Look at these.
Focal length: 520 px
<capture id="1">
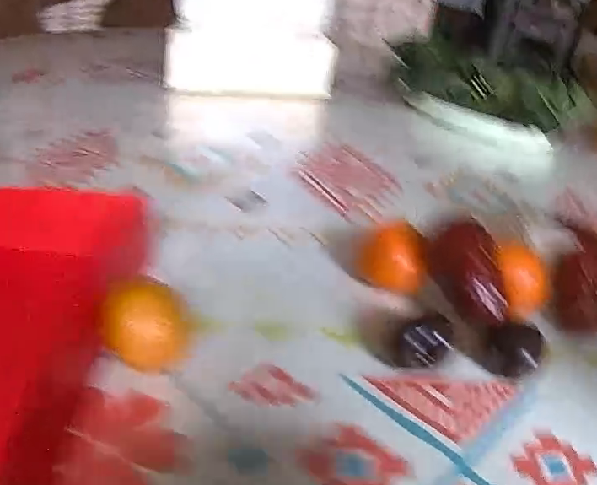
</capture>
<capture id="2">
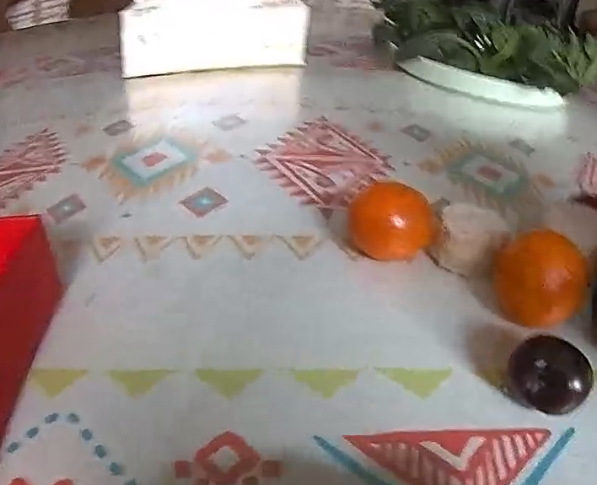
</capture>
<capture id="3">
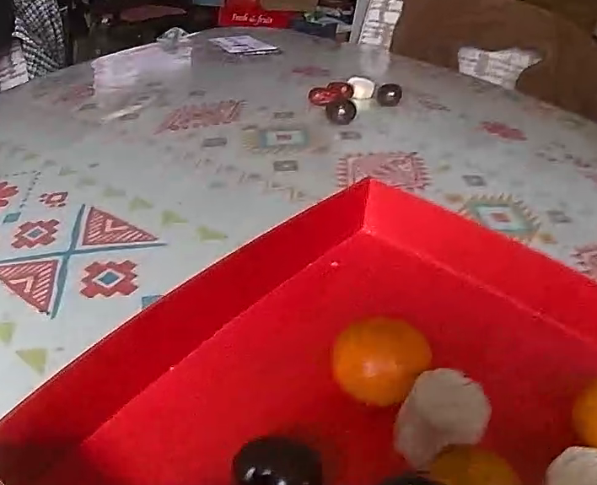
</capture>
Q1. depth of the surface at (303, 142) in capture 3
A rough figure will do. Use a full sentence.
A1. The scene depth at the surface at (303, 142) in capture 3 is 41 cm.

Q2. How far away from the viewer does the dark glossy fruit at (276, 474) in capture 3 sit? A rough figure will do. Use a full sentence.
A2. The distance from the camera to the dark glossy fruit at (276, 474) in capture 3 comes out to 14 cm.

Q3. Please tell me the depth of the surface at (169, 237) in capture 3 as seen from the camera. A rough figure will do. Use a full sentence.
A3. The surface at (169, 237) in capture 3 sits 28 cm from the camera.

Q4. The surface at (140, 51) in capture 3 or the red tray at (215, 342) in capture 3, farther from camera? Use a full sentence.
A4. Of the two, the surface at (140, 51) in capture 3 and the red tray at (215, 342) in capture 3, the farther is the surface at (140, 51) in capture 3.

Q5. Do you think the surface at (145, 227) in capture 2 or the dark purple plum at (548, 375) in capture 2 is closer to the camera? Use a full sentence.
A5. When the surface at (145, 227) in capture 2 and the dark purple plum at (548, 375) in capture 2 are compared by distance to the camera, the closer is the dark purple plum at (548, 375) in capture 2.

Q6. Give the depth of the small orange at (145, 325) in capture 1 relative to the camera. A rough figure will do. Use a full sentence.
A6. The estimated depth of the small orange at (145, 325) in capture 1 from the camera is 17 cm.

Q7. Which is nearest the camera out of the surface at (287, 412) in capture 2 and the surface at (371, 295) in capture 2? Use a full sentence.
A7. Comparing how far the surface at (287, 412) in capture 2 and the surface at (371, 295) in capture 2 are from the camera, the nearer is the surface at (287, 412) in capture 2.

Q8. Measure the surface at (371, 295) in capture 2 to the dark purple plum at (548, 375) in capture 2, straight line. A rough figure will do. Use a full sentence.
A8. The actual distance between the surface at (371, 295) in capture 2 and the dark purple plum at (548, 375) in capture 2 is close to 7 cm.

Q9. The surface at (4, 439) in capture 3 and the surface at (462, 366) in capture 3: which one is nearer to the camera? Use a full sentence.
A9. For the surface at (4, 439) in capture 3 versus the surface at (462, 366) in capture 3, closer to the camera is the surface at (4, 439) in capture 3.

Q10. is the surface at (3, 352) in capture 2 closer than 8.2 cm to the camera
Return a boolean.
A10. False

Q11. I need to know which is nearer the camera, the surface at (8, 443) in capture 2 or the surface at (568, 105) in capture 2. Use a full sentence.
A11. Of the surface at (8, 443) in capture 2 and the surface at (568, 105) in capture 2, the lower depth value goes to the surface at (8, 443) in capture 2.

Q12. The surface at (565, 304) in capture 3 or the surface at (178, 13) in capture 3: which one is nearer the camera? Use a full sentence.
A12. In the comparison between the surface at (565, 304) in capture 3 and the surface at (178, 13) in capture 3, the closer to the camera is the surface at (565, 304) in capture 3.

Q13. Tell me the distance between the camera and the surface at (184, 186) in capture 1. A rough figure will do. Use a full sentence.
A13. The surface at (184, 186) in capture 1 is at a depth of 30 cm.

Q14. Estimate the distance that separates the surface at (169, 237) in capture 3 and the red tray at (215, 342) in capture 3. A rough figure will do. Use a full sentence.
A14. As the crow flies, the surface at (169, 237) in capture 3 to the red tray at (215, 342) in capture 3 is 9 cm.

